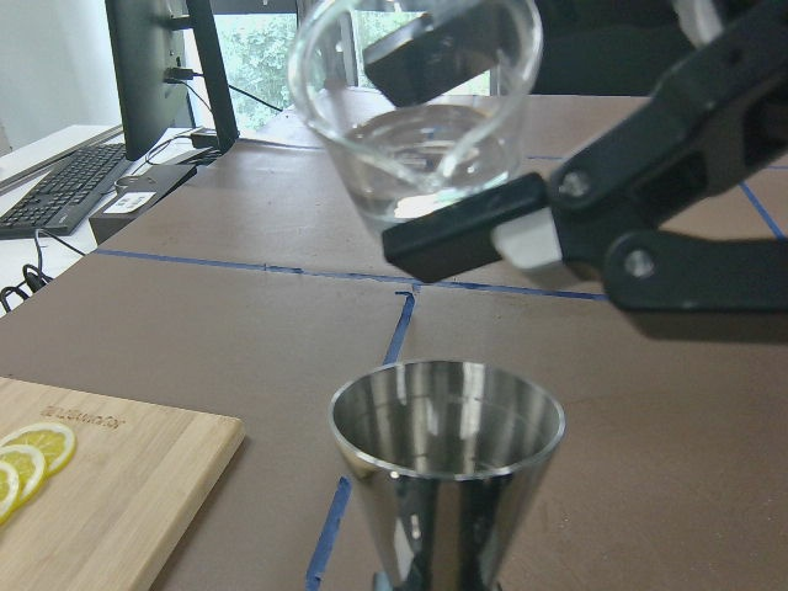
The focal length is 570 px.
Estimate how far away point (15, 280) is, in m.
0.841
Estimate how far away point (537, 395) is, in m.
0.199
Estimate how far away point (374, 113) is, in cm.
13.8
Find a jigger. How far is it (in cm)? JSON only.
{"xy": [447, 443], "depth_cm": 21.2}
